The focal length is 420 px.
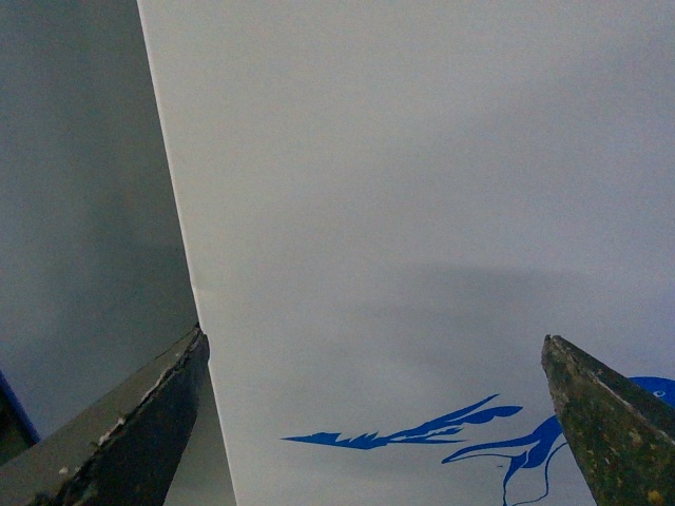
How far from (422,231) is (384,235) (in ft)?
0.048

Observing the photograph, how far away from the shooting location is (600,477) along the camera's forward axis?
82 millimetres

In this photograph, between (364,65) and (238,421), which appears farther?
(238,421)

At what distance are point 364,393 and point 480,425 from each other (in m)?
0.059

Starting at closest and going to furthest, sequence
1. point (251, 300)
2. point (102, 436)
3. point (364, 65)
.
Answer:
1. point (102, 436)
2. point (364, 65)
3. point (251, 300)

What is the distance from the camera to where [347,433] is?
0.221 m

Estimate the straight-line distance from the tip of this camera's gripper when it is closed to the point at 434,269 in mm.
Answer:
76

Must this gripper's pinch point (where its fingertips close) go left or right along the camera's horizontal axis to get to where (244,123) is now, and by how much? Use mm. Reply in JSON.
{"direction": "left", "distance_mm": 42}

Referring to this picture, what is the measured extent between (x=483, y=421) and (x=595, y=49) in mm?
163

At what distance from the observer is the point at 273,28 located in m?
0.135

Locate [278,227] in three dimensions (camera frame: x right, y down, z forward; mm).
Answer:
(-23, -13, 169)

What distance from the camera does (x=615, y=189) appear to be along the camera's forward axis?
0.486 feet

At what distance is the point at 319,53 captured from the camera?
137mm

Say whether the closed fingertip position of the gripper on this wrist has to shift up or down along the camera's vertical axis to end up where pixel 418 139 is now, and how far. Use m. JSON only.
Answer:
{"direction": "up", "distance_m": 0.063}

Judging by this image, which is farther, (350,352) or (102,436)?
(350,352)

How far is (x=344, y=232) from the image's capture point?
0.548ft

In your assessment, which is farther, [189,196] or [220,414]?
[220,414]

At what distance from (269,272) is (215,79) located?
0.077m

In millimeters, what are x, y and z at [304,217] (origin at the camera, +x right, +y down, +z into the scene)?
(-13, -16, 166)

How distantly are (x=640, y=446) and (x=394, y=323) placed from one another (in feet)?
0.379

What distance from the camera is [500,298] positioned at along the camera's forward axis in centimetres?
17.2

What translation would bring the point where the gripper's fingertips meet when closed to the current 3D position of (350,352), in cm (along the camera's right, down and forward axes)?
(-0.3, 2.2, 9.4)

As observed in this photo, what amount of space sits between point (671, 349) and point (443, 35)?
15.8cm

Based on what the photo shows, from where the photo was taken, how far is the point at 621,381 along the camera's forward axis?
8.2 centimetres

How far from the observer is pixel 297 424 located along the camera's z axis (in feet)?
0.731

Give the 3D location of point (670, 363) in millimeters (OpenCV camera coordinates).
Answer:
(142, 44, 178)

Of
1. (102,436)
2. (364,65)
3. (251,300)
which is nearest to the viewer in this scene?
(102,436)
